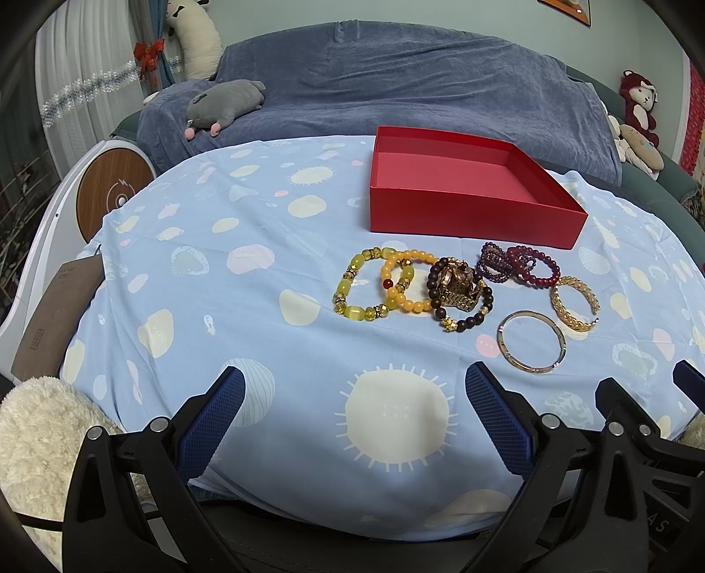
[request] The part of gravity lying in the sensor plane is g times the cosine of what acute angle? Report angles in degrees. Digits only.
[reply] 47
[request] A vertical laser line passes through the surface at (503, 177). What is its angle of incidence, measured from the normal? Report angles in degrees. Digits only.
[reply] 2
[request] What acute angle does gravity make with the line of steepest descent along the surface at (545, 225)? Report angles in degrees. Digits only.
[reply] 1
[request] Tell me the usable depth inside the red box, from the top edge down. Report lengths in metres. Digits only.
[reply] 0.05
